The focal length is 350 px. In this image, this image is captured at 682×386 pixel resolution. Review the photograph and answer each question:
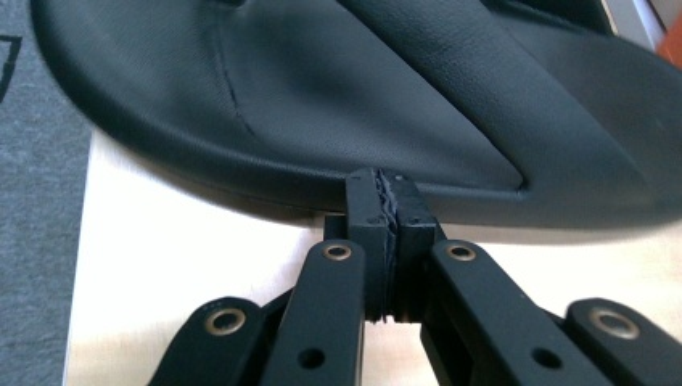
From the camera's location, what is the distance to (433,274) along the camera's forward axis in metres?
0.070

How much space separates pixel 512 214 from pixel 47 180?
32.05 inches

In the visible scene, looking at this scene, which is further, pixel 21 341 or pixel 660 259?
pixel 21 341

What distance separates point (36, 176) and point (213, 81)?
76.2 centimetres

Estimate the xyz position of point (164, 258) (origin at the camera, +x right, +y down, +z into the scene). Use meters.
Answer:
(-0.055, 0.020, 0.108)

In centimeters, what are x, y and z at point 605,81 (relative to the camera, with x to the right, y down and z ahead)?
(13.2, -5.6, 17.2)

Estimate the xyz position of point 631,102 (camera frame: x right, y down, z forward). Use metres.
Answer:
(0.142, -0.044, 0.169)

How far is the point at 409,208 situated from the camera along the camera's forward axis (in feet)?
0.273

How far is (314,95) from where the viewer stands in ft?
0.405

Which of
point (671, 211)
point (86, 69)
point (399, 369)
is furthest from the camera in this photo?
point (671, 211)

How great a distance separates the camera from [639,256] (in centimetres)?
16.0

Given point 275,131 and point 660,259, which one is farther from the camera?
point 660,259

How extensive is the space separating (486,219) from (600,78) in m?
0.115

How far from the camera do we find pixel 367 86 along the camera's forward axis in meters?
0.130

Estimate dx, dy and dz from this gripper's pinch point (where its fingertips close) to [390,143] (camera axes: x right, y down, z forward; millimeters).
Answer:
(7, -19, 8)

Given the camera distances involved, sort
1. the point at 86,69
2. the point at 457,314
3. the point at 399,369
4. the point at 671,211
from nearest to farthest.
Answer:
the point at 457,314 → the point at 86,69 → the point at 399,369 → the point at 671,211

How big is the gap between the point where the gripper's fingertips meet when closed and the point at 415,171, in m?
0.018

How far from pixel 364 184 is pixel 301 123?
0.115 ft

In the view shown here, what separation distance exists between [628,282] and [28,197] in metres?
0.857

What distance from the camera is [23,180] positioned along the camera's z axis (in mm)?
646

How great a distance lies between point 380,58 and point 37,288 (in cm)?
74.3

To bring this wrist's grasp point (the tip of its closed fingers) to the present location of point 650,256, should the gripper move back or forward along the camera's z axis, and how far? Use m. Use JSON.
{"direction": "forward", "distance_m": 0.050}

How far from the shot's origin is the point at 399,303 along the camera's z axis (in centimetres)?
8.5

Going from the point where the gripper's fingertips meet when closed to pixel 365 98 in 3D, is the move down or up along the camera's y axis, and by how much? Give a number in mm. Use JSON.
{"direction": "up", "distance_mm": 36}

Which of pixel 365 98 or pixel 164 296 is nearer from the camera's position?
pixel 164 296

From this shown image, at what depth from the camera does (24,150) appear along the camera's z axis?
2.173 ft

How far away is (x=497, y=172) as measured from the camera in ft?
0.401
